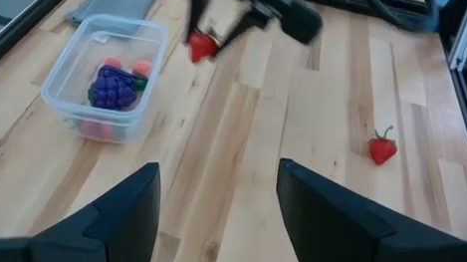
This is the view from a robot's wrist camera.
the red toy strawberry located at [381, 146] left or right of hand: right
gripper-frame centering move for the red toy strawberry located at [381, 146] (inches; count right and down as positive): (9.8, 5.0)
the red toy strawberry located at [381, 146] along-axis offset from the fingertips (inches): 11.6
